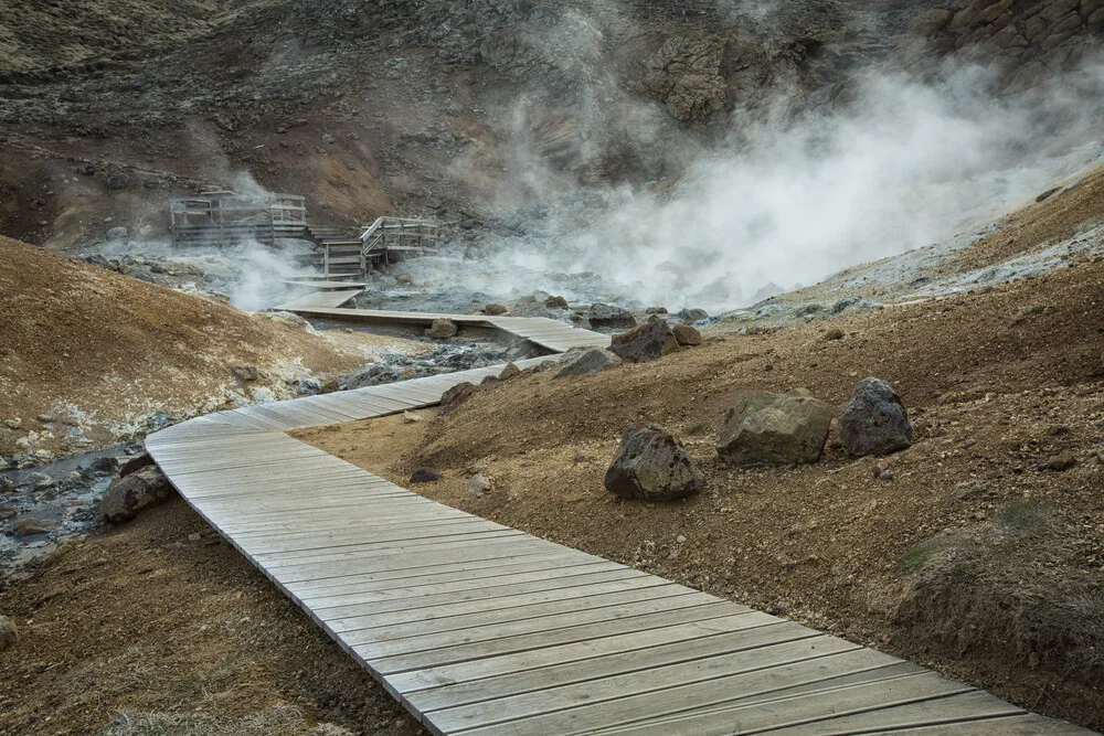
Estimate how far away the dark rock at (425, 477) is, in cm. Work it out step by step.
Opposite edges: (409, 478), (442, 475)
Real size ≈ 22.5 cm
Size in pixels = √((442 - 409)² + (478 - 475)²) = 33 px
Focal length ≈ 880 px
Depth = focal length · real size / size in pixels = 880 · 22.5 / 33 = 600.0 cm
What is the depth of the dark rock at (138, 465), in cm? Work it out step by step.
Opposite edges: (118, 473), (153, 459)
Real size ≈ 30.7 cm
Size in pixels = √((153 - 118)² + (473 - 459)²) = 38 px
Depth = focal length · real size / size in pixels = 880 · 30.7 / 38 = 710.9 cm
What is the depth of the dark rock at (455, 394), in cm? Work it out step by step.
Opposite edges: (439, 403), (474, 385)
Real size ≈ 37.7 cm
Size in pixels = √((474 - 439)² + (403 - 385)²) = 39 px
Depth = focal length · real size / size in pixels = 880 · 37.7 / 39 = 850.7 cm
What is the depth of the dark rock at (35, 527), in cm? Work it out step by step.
Opposite edges: (10, 530), (52, 523)
Real size ≈ 32.3 cm
Size in pixels = √((52 - 10)² + (530 - 523)²) = 43 px
Depth = focal length · real size / size in pixels = 880 · 32.3 / 43 = 661.0 cm
